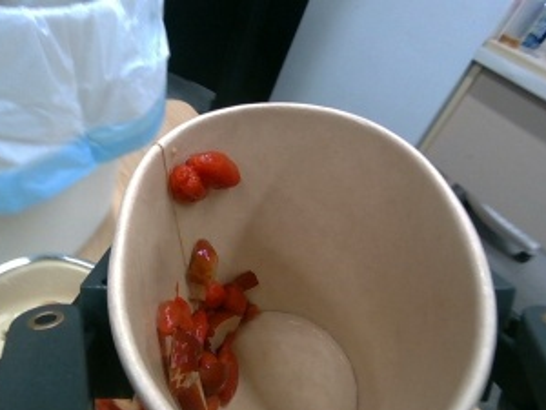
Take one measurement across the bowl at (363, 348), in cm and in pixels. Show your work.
Real size ~ 6.8 cm
Edge pixels: (109, 270), (486, 267)
Size in the image = sqrt((486 - 109)**2 + (270 - 267)**2) = 377 px
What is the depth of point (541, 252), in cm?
177.0
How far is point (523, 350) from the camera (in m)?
0.064
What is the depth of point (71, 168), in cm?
27.1
